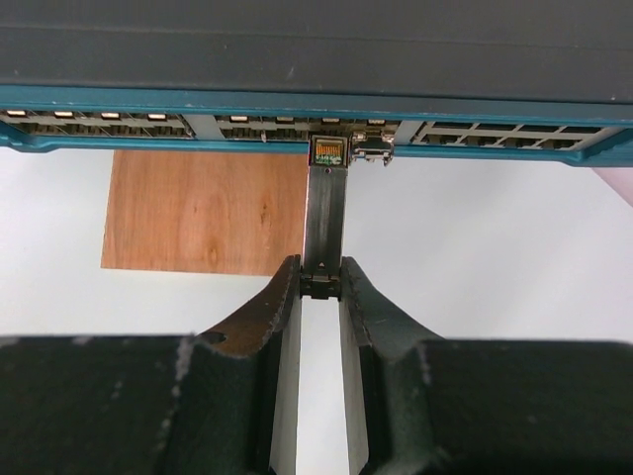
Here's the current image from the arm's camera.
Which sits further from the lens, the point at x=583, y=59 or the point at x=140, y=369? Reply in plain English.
Looks like the point at x=583, y=59.
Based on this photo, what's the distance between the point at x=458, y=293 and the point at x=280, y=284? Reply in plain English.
That's roughly 329 millimeters.
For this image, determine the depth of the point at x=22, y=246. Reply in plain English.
Roughly 386 millimeters.
